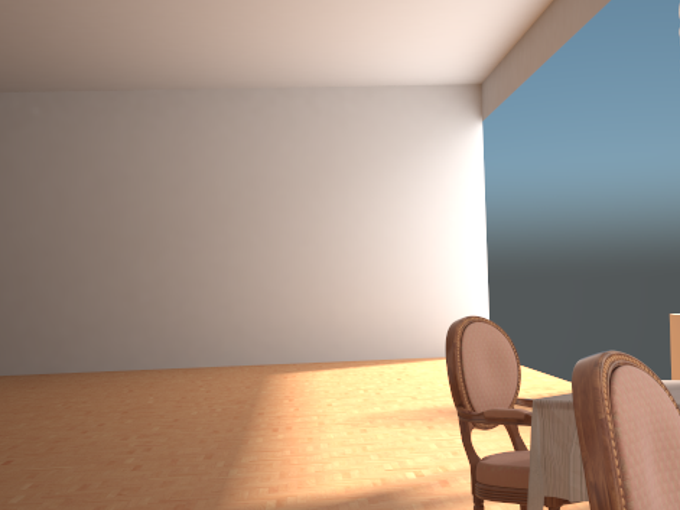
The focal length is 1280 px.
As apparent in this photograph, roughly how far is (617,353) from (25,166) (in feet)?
57.2

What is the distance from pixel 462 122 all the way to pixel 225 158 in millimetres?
3488

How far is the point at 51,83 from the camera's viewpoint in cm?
1798

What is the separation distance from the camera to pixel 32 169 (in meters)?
18.7

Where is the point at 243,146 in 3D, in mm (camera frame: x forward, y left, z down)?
(18776, 1381, -1556)

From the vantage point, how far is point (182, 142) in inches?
738

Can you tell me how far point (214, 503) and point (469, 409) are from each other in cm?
232

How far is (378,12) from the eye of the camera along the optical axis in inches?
546

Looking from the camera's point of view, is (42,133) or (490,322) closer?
(490,322)

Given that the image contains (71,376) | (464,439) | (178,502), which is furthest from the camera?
(71,376)

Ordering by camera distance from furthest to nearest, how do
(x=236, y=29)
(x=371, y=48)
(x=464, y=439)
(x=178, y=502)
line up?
(x=371, y=48) → (x=236, y=29) → (x=178, y=502) → (x=464, y=439)

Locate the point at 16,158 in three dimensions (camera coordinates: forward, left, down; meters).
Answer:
(18.67, 4.55, -1.36)

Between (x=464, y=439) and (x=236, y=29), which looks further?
(x=236, y=29)

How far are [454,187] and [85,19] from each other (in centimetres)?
671

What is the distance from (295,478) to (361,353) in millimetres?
11621

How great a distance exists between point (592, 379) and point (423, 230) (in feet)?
55.7

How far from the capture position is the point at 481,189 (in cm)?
1886

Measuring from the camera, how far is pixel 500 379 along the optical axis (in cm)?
461

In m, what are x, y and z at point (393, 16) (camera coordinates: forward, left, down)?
(14.10, -0.59, -2.59)

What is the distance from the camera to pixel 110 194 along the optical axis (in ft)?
61.3

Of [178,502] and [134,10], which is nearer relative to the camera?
[178,502]

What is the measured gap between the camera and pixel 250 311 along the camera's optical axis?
1870 cm

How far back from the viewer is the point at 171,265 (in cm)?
1869
